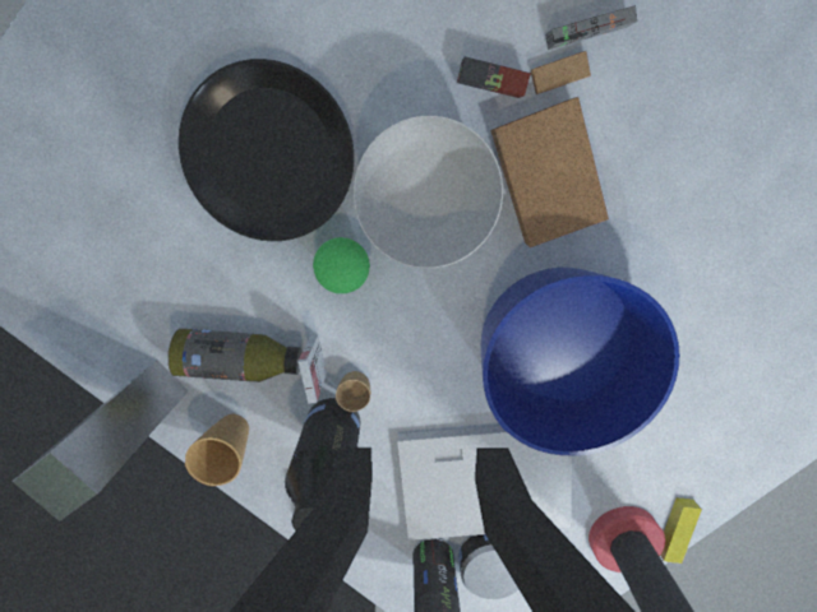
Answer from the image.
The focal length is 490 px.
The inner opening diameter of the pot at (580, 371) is 181 millimeters.
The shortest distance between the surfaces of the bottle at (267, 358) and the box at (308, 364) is 8 millimeters.
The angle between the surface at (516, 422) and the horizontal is 83°.
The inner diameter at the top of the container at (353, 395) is 36 millimeters.
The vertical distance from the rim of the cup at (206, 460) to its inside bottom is 66 millimeters.
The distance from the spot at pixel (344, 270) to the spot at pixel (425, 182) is 123 millimeters.
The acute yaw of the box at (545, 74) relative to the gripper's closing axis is 18°.
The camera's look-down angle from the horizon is 72°.
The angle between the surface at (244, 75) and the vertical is 61°.
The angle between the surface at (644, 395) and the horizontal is 83°.
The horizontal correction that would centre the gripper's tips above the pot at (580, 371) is 207 millimeters.
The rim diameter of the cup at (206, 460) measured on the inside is 54 millimeters.
